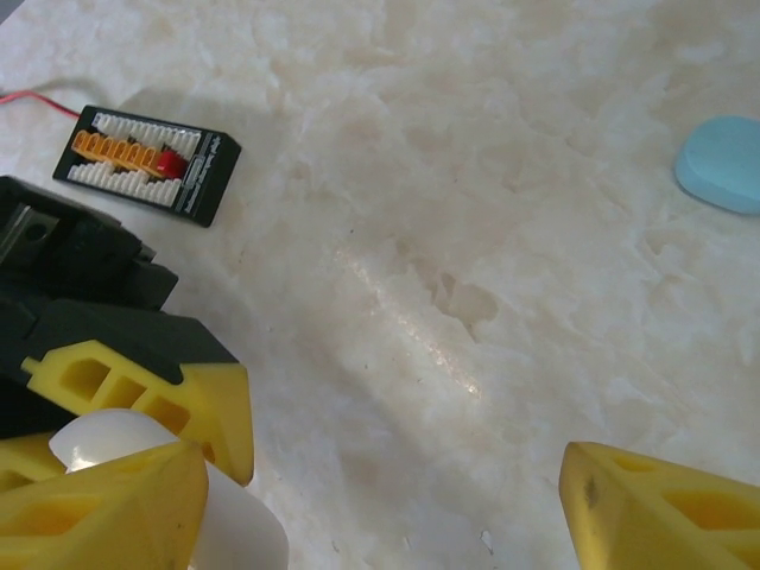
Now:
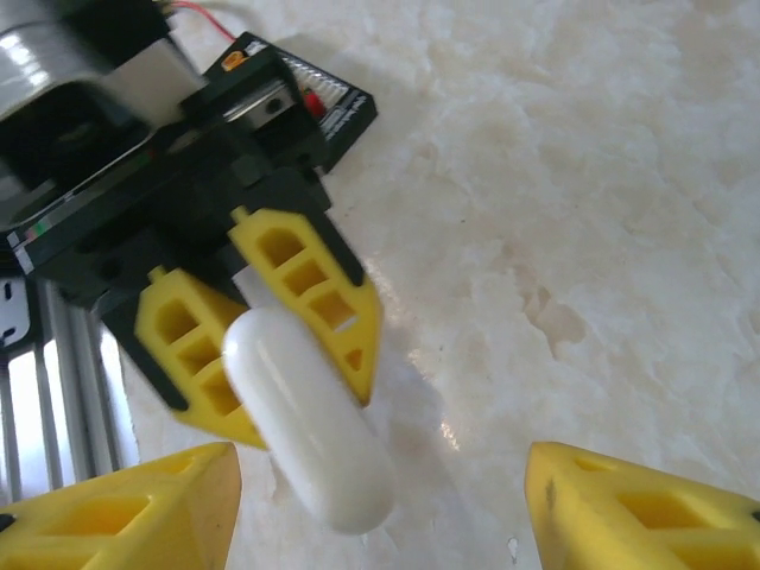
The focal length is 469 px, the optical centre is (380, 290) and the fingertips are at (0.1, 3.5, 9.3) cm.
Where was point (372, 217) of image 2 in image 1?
[265, 255]
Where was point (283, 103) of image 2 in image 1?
[45, 226]
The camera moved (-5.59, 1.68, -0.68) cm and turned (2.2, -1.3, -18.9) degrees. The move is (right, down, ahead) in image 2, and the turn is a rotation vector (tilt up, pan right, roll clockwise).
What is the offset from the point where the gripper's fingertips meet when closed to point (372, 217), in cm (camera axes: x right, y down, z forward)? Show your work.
Match in image 1: (265, 255)
Lens distortion: small
With the camera's turn undone = (265, 255) rotated by (-2.2, 1.3, 18.9) degrees = (291, 240)
Shift in x = 291 − 372 = -81 px
Pixels from centre = 291 − 380 = -89 px
Depth = (focal length × move right − pixels from centre × move ahead) ÷ shift = (469 × (-5.59) − (-89) × (-0.68)) ÷ (-81) = (-2621.71 − 60.52) ÷ (-81) = -2682.23 ÷ (-81) = 33.1 cm
Right of the camera = (x − centre x) × depth ÷ focal length = (372 − 380) × 33.1 ÷ 469 = -0.6 cm
Down from the camera = (y − centre y) × depth ÷ focal length = (217 − 290) × 33.1 ÷ 469 = -5.2 cm
Offset = (right, down, depth) − fingertips = (-0.6, -5.2, 33.1) − (0.1, 3.5, 9.3) = (-0.7, -8.7, 23.8) cm
Would the fingertips close on that exact spot? no
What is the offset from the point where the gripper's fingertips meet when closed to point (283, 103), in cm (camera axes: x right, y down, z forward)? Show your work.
Match in image 1: (45, 226)
Lens distortion: small
With the camera's turn undone = (45, 226) rotated by (-2.2, 1.3, 18.9) degrees = (98, 144)
Shift in x = 98 − 283 = -185 px
Pixels from centre = 98 − 380 = -282 px
Depth = (focal length × move right − pixels from centre × move ahead) ÷ shift = (469 × (-5.59) − (-282) × (-0.68)) ÷ (-185) = (-2621.71 − 191.76) ÷ (-185) = -2813.47 ÷ (-185) = 15.2 cm
Right of the camera = (x − centre x) × depth ÷ focal length = (283 − 380) × 15.2 ÷ 469 = -3.1 cm
Down from the camera = (y − centre y) × depth ÷ focal length = (103 − 290) × 15.2 ÷ 469 = -6.1 cm
Offset = (right, down, depth) − fingertips = (-3.1, -6.1, 15.2) − (0.1, 3.5, 9.3) = (-3.2, -9.6, 5.9) cm
Would the fingertips close on that exact spot? no
